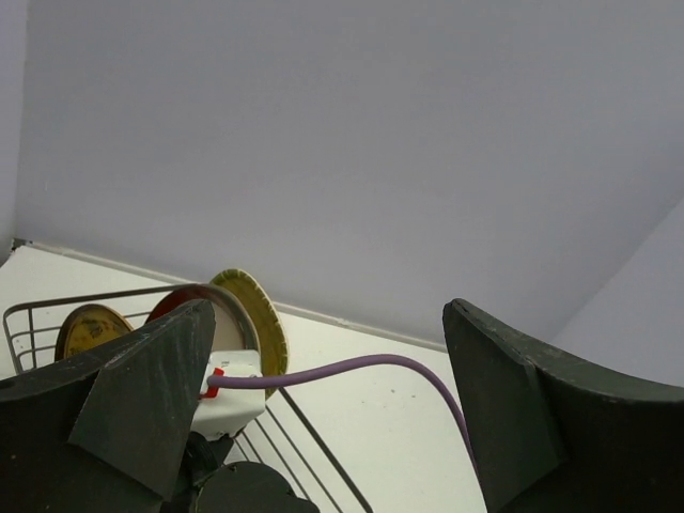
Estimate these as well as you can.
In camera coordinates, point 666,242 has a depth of 88 centimeters.
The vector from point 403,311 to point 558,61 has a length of 55 centimeters.
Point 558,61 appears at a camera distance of 67 centimeters.
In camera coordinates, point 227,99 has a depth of 63 centimeters.
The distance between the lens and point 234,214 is 74 centimeters.
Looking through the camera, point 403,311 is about 94 centimeters away.
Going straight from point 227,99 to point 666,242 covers 92 centimeters.
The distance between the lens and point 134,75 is 59 centimeters.
